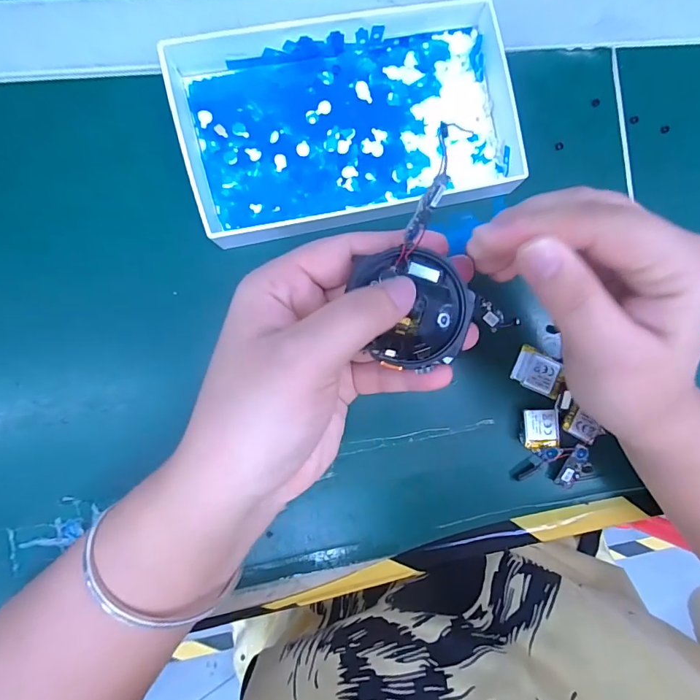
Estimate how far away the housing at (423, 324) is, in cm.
17.8
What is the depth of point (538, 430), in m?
0.258
